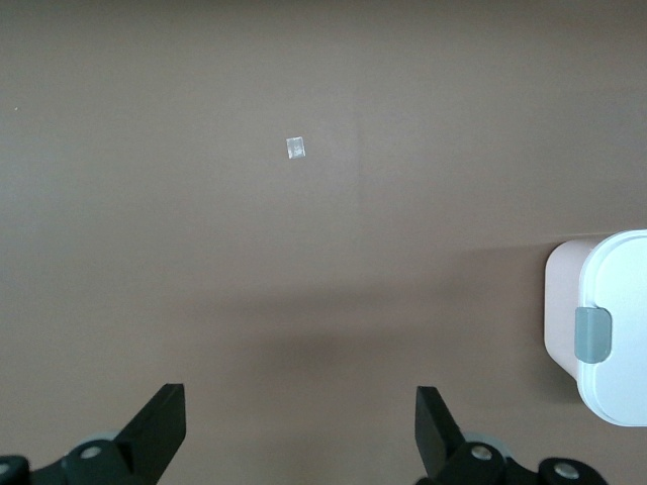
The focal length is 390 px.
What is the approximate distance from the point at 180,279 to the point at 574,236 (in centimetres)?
59.7

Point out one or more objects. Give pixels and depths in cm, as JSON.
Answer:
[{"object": "small white scrap", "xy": [296, 148], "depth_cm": 56.9}]

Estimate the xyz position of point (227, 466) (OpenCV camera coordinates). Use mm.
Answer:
(-161, 358, 635)

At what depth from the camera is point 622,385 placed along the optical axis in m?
0.466

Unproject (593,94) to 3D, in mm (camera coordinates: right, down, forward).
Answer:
(382, -218, 555)

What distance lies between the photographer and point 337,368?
2.006ft

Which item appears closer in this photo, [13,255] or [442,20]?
[442,20]

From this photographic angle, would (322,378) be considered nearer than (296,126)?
No

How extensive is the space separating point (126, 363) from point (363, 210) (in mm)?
441

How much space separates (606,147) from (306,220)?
44.9cm

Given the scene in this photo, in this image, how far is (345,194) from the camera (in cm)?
57.7

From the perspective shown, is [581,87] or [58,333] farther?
[58,333]

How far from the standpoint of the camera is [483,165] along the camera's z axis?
0.569 metres

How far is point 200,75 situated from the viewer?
558 mm

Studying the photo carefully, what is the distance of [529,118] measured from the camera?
56.1 centimetres

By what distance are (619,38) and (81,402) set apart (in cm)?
97.4

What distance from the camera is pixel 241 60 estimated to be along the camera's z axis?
555 mm

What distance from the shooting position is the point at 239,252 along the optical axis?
590mm
